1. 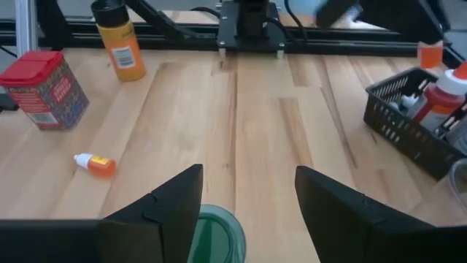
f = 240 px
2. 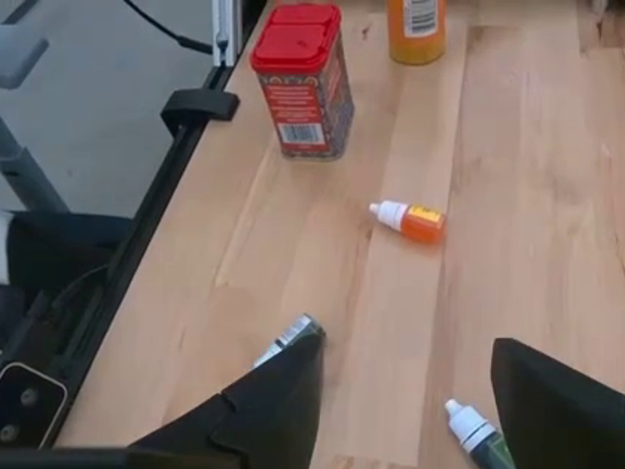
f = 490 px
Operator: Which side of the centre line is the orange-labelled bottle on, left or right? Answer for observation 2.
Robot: right
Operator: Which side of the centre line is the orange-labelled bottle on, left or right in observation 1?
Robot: left
